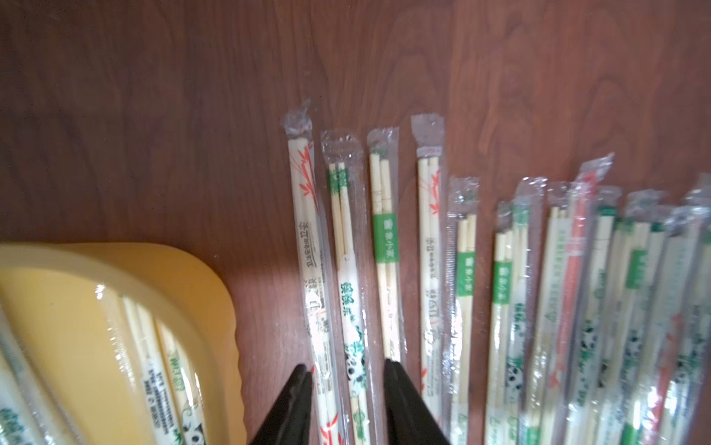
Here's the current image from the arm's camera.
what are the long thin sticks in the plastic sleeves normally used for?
Picking up and eating food

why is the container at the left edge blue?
It's not blue, it's yellow

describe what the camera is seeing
Plastic-wrapped disposable chopsticks are laid out across a brown wood-look surface, with more inside a yellow container on the left and dark gripper tips at the bottom edge.

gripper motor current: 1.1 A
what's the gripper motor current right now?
1.1 A

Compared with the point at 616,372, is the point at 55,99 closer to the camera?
Yes.

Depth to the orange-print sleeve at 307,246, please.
Approximately 14.3 cm.

